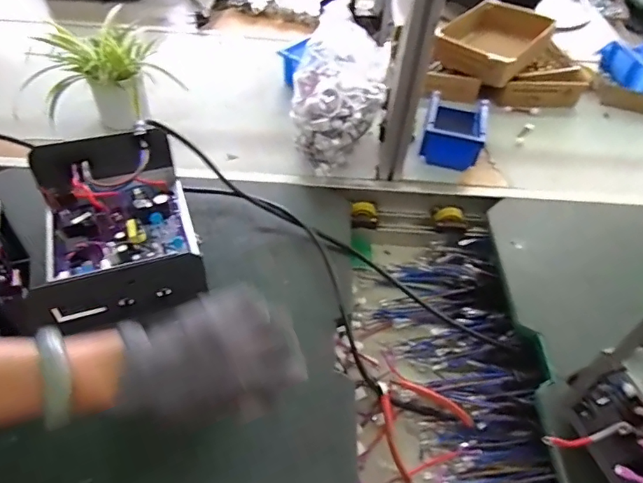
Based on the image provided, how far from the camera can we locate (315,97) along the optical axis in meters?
0.78

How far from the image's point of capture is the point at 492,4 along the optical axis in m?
1.07

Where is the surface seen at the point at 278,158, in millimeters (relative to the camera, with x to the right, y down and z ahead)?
(-77, -148, 869)

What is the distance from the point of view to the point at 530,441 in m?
0.59

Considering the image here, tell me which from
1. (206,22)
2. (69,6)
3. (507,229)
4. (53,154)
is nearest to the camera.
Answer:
(53,154)

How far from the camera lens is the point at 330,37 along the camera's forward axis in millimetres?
827

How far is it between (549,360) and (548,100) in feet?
2.04

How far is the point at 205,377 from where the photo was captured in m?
0.39

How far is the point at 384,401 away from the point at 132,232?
0.38 metres

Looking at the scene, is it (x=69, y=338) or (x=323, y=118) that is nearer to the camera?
(x=69, y=338)

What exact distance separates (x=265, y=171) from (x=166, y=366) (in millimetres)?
519

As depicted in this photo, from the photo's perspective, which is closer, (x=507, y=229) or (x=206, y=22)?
(x=507, y=229)

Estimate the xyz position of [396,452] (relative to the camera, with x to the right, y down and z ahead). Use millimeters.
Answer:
(94, 265, 611)

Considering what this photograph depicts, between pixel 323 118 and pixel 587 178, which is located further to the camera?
pixel 587 178

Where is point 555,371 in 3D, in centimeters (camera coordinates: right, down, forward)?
(29.1, 16.2, 60.3)

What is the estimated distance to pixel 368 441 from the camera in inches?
24.27

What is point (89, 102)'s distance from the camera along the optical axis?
0.88 m

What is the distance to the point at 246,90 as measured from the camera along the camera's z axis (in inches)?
52.87

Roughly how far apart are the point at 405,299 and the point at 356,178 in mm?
225

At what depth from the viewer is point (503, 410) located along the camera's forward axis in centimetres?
61.8

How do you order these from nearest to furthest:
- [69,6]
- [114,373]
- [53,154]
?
1. [114,373]
2. [53,154]
3. [69,6]

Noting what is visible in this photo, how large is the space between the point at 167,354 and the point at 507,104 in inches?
34.21

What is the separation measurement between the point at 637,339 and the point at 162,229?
0.48 m
